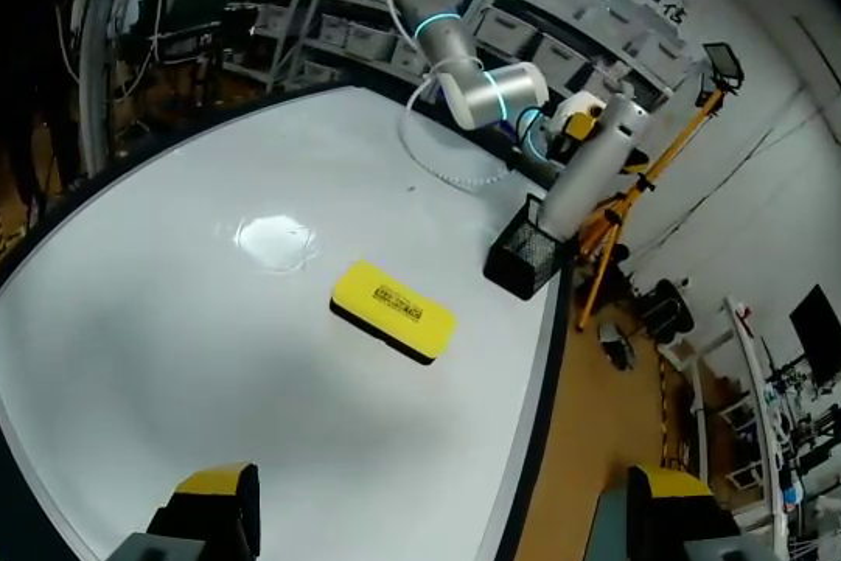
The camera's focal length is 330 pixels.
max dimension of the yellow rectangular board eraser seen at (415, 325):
0.110 metres.
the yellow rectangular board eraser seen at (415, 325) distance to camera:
0.280 metres.
